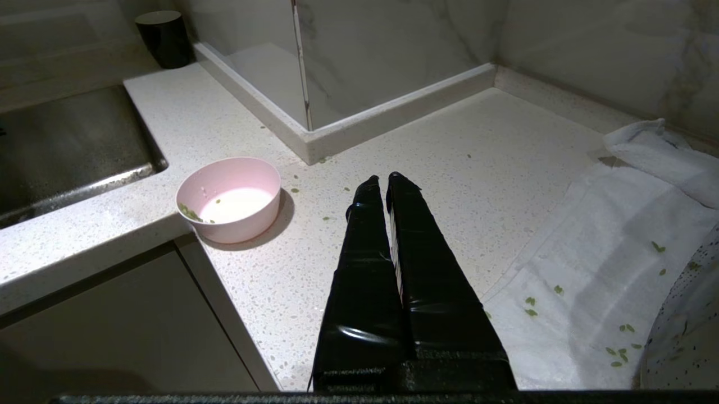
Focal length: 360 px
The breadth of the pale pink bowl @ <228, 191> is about 12.2 centimetres.
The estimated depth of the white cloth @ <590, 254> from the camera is 39.1 centimetres.
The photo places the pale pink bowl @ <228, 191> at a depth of 48.0 centimetres.
